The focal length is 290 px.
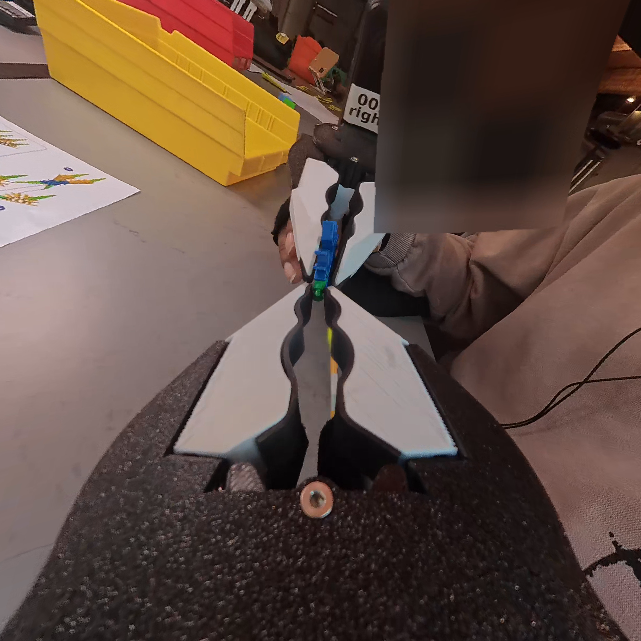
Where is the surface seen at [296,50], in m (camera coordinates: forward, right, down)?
(2.639, -0.217, -2.506)

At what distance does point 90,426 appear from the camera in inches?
5.93

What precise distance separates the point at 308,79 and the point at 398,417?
351.7 centimetres

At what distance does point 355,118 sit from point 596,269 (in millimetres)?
247

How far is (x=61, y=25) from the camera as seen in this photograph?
33.7 centimetres

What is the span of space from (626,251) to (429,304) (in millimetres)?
214

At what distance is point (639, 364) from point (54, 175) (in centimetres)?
49.1

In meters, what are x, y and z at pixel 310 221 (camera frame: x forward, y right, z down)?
(0.168, -0.006, -0.058)

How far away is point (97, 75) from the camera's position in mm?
360

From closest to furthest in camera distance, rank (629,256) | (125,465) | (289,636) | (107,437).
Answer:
(289,636) < (125,465) < (107,437) < (629,256)

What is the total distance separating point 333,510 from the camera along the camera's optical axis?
0.168 feet

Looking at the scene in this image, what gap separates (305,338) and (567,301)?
9.35 inches

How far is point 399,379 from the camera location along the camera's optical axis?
3.26 inches

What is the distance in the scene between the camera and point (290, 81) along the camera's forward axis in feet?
3.855

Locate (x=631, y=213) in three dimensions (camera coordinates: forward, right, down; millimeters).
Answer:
(260, 286, -98)

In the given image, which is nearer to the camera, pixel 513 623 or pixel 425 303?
pixel 513 623

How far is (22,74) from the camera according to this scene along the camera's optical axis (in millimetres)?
355

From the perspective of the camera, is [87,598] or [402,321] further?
[402,321]

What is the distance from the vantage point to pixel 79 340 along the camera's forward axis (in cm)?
17.7

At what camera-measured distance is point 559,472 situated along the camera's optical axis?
19.4 centimetres

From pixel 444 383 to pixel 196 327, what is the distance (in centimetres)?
19.4

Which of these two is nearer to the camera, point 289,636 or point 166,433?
point 289,636

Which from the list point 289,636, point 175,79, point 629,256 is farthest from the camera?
point 175,79
